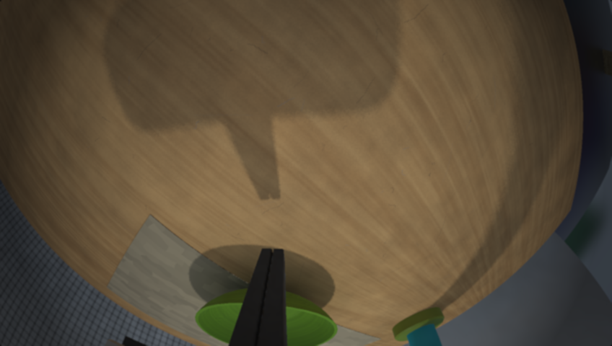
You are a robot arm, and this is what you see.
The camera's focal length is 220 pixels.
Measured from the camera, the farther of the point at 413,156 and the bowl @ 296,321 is the bowl @ 296,321.
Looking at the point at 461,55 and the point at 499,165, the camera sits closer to the point at 461,55.
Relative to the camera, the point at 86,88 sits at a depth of 9.0 centimeters.
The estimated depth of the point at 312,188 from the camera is 13.8 centimeters.
